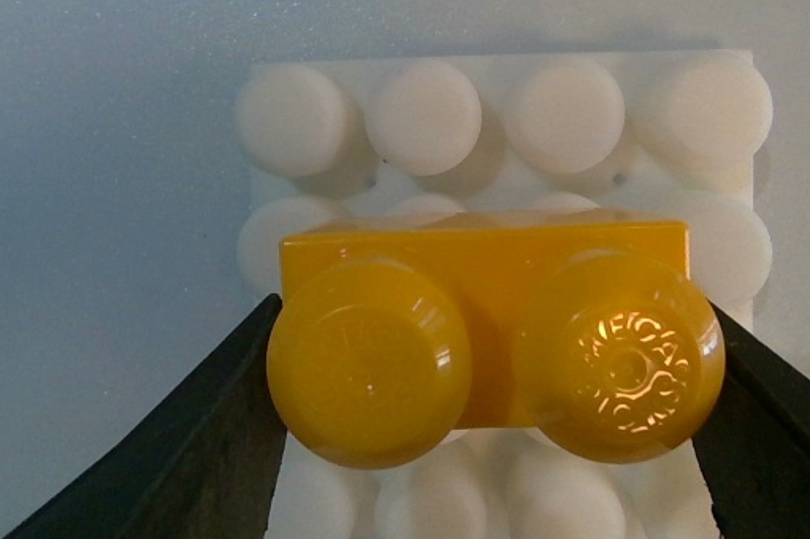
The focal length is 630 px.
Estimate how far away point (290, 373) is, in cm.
7.8
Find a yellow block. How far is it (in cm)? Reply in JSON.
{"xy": [566, 325], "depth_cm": 7.6}
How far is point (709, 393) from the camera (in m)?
0.076
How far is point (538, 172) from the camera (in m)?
0.150
